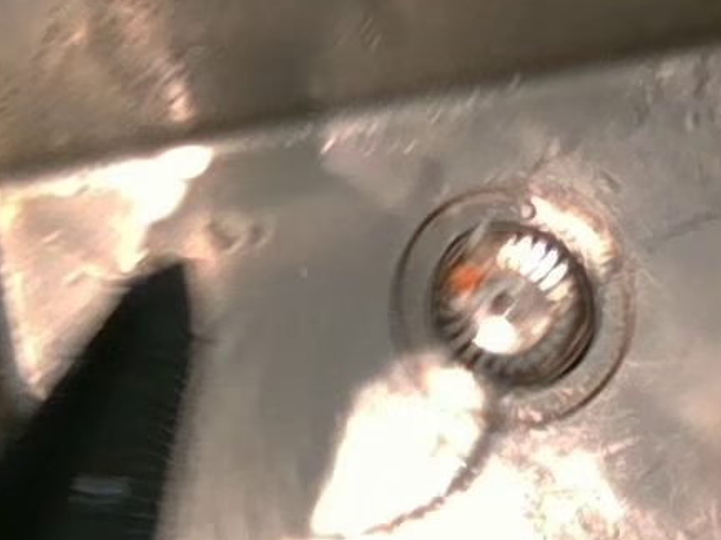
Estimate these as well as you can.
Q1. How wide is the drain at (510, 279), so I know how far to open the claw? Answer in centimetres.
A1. about 11.4 centimetres

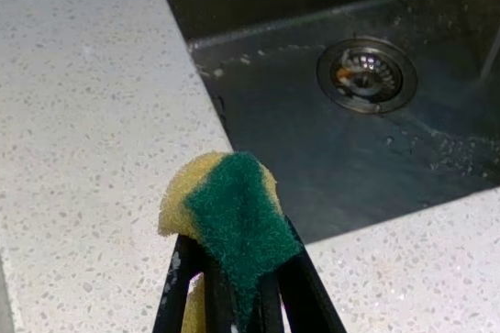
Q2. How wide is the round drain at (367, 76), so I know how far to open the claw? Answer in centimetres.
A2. about 11.4 centimetres

